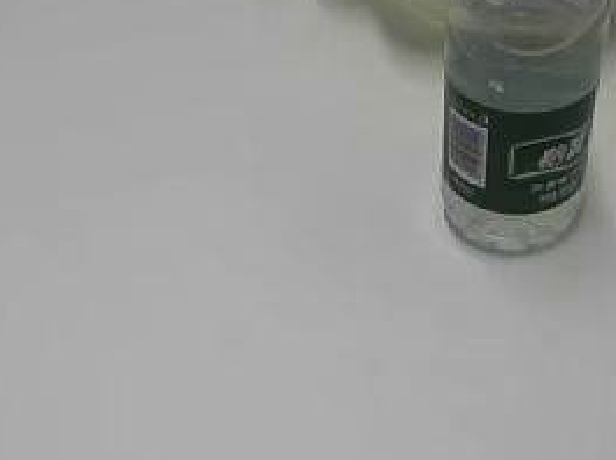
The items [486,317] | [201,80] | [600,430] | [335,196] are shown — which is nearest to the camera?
[600,430]

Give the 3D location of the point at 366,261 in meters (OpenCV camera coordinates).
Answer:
(0.024, 0.013, 0.472)

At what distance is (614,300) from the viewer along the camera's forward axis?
0.447m

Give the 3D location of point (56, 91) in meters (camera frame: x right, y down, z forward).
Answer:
(-0.121, -0.066, 0.566)

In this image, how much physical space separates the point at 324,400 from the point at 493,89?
13.0 cm

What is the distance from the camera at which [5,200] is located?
0.513 m

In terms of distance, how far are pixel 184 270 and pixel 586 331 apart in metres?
0.165

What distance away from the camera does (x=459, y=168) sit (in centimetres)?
44.8

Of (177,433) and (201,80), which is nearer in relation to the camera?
(177,433)

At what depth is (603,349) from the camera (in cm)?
43.0

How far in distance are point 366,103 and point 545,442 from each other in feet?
0.669

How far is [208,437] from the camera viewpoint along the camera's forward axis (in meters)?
0.415

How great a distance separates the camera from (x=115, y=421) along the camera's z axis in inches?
16.67

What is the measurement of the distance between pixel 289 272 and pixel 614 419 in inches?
5.65

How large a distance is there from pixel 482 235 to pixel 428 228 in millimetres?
27

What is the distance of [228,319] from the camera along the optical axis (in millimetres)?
454

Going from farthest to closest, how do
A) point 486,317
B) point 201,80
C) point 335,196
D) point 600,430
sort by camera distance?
point 201,80
point 335,196
point 486,317
point 600,430

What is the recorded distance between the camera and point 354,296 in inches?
18.04

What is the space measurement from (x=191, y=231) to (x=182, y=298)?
0.039m

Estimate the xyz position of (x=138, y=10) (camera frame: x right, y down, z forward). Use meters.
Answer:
(-0.088, -0.114, 0.610)

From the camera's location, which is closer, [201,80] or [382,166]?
[382,166]

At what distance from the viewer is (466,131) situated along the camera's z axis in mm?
433

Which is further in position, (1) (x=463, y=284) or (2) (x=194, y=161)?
(2) (x=194, y=161)
